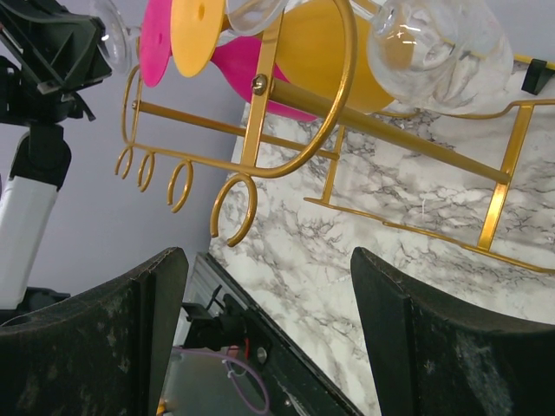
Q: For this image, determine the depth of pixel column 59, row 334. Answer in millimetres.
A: 64 millimetres, roughly.
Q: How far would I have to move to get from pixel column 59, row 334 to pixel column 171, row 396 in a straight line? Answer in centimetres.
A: roughly 111.7 centimetres
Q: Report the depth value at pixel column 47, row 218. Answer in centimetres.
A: Roughly 45.7 centimetres from the viewpoint.
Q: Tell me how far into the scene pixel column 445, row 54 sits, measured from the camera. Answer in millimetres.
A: Its depth is about 191 millimetres.
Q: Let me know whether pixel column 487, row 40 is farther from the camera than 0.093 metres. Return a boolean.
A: true
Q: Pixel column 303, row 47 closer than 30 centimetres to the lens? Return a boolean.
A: true
